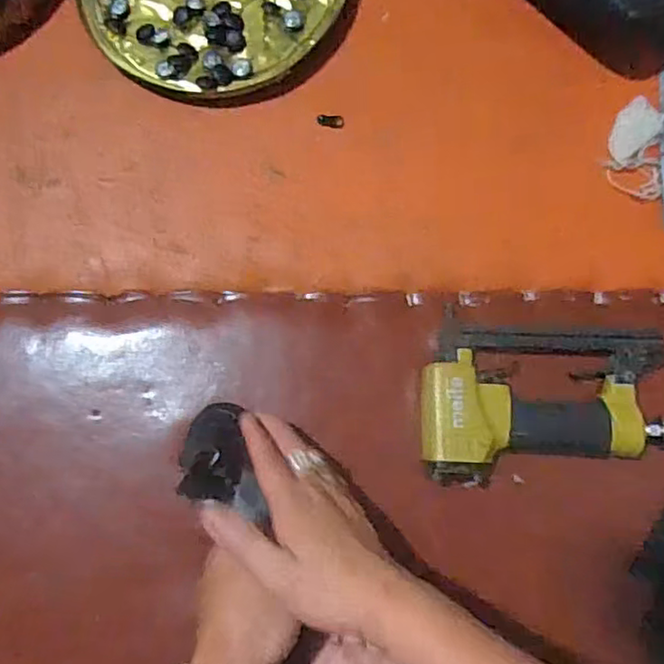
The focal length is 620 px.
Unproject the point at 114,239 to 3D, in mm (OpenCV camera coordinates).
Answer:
(-199, -85, 539)

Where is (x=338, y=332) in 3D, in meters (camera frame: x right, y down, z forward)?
(0.003, -0.001, 0.565)

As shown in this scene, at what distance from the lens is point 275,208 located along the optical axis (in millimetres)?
555

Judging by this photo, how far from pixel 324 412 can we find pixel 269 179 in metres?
0.215

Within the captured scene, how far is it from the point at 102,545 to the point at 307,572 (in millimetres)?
228

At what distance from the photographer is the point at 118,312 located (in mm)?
542

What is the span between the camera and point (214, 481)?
1.547ft

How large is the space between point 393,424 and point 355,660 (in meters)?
0.190

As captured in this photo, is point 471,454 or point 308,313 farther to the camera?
point 308,313

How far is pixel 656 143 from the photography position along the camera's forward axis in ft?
1.893

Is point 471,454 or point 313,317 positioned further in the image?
point 313,317

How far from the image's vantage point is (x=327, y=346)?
56.1cm

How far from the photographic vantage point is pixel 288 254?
55.8cm

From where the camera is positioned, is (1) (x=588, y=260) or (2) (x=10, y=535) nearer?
(2) (x=10, y=535)

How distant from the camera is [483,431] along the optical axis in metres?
0.509

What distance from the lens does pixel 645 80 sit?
0.584 meters

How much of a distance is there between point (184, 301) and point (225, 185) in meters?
0.112

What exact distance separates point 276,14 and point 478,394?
39.1cm

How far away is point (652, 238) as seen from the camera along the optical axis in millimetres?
582

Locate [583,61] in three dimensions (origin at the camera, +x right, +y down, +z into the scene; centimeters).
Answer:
(22.4, -24.7, 58.8)

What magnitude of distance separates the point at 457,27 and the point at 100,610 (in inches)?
24.17
